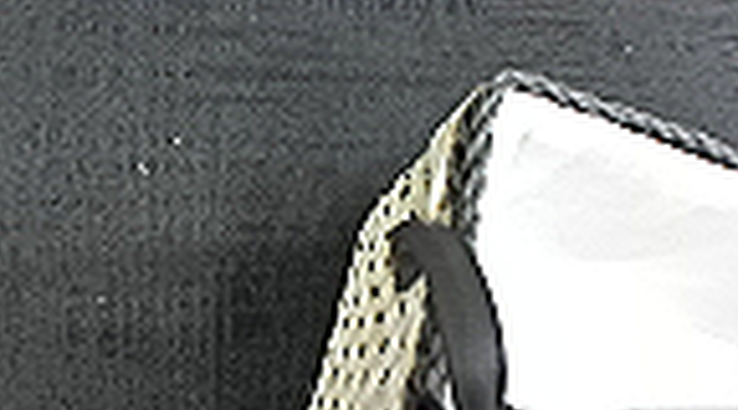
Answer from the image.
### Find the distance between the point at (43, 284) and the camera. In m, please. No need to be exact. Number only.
0.27

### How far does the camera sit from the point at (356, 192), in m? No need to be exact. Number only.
0.34

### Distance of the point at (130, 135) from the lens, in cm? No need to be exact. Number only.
31

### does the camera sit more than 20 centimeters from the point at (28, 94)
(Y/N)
Y

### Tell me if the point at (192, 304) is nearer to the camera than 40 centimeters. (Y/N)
Y

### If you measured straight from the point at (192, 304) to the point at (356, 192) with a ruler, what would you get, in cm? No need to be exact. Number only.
14

